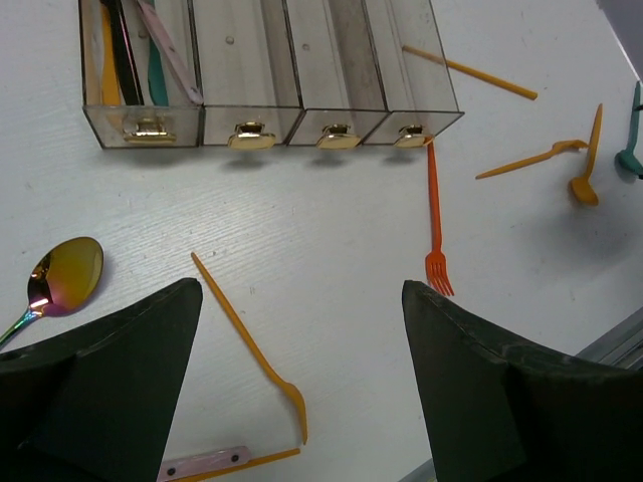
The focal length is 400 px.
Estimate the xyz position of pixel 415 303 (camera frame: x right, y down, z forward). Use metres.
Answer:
(0.034, 0.020, 0.131)

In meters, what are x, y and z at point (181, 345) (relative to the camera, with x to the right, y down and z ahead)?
(-0.044, 0.033, 0.130)

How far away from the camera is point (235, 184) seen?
1.155ft

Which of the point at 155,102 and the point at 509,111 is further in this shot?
the point at 509,111

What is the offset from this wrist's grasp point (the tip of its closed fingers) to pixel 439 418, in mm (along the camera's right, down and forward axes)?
(39, 30, -44)

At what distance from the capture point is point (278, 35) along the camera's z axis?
39.8cm

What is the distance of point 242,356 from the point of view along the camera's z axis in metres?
0.322

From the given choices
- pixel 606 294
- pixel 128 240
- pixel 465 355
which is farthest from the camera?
pixel 606 294

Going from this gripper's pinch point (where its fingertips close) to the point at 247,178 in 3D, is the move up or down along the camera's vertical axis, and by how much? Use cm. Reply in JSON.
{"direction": "up", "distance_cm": 7.7}

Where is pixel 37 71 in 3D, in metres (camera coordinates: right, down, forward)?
(-0.227, -0.142, 0.320)

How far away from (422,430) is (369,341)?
0.309 feet

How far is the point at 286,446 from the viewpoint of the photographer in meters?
0.318

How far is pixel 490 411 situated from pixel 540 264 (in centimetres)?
42.8

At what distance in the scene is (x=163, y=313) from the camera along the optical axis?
0.115 m

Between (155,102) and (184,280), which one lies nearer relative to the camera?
(184,280)

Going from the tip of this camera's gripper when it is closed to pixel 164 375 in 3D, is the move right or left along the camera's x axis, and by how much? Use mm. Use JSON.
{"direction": "left", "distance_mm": 39}

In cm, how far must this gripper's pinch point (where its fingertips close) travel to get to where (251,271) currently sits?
19.7

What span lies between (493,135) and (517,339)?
435 mm

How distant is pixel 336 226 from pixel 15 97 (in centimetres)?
28.4

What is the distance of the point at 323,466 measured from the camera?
0.323 metres

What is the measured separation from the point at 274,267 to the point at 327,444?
0.508ft

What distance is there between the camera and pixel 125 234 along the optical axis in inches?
12.39

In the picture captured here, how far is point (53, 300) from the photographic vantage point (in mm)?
279

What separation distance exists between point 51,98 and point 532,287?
1.634 ft

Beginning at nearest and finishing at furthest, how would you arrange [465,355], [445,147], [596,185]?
[465,355]
[445,147]
[596,185]

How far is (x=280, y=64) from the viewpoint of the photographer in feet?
1.281

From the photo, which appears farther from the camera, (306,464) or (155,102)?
(155,102)
